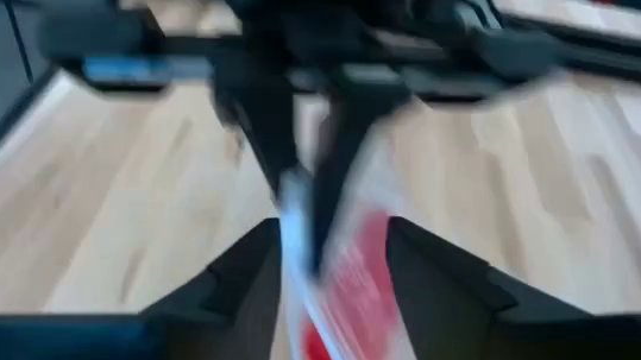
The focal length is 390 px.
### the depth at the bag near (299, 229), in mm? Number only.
144

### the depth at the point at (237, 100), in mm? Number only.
134

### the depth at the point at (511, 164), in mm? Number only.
368

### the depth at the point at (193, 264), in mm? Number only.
262

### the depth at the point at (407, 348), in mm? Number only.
254

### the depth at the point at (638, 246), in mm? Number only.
335

